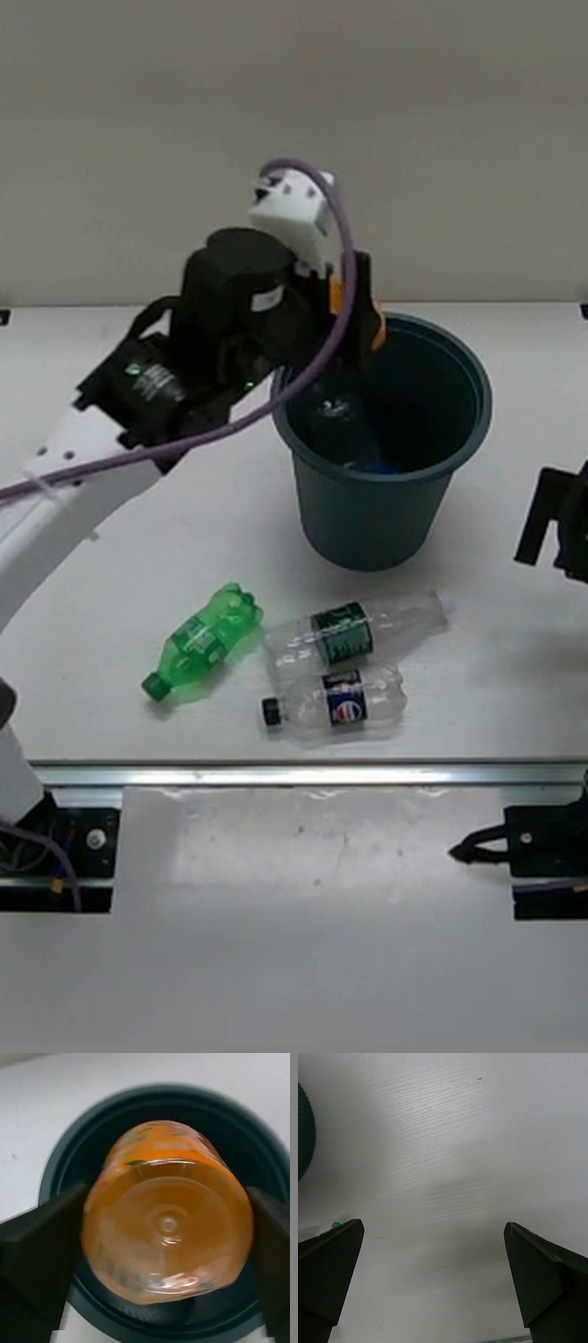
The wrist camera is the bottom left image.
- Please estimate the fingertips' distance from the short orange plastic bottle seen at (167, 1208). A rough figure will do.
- 3 cm
